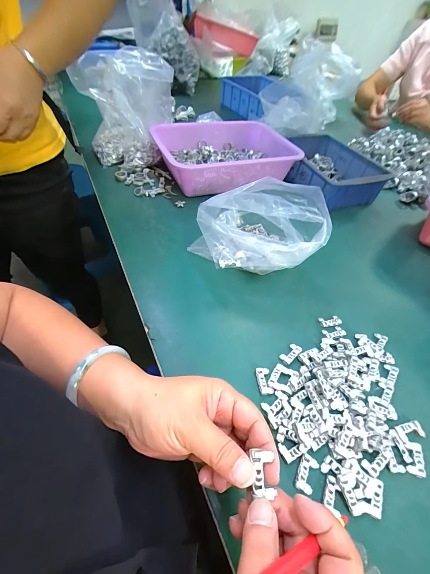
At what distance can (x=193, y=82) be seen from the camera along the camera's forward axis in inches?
42.09

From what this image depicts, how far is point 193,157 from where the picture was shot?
1.951ft

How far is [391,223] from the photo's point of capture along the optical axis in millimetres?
563

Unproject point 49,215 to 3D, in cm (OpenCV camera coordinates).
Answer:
(-32.8, -14.2, 51.3)

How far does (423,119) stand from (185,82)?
0.864 metres

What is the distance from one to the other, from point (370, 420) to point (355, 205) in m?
0.487

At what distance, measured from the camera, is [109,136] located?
640 mm

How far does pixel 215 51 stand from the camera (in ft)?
3.754

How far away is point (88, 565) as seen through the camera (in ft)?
0.429

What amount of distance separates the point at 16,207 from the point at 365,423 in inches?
25.29

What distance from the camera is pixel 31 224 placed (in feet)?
1.693

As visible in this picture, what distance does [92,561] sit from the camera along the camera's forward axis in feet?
0.437

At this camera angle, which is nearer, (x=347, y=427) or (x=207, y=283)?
(x=347, y=427)

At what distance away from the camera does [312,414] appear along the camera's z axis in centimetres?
27.5

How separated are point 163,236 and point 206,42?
1.347 metres

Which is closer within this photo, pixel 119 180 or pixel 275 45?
pixel 119 180

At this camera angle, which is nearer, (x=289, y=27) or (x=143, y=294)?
(x=143, y=294)

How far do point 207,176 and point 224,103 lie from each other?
692 millimetres

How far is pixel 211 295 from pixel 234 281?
0.156ft

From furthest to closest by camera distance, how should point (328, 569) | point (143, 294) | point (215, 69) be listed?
1. point (215, 69)
2. point (143, 294)
3. point (328, 569)

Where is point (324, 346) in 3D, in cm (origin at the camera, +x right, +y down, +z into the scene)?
(14.0, 7.6, 33.2)

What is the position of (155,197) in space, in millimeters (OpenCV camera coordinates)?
(-123, -185, 539)

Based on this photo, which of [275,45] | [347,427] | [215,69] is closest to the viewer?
[347,427]
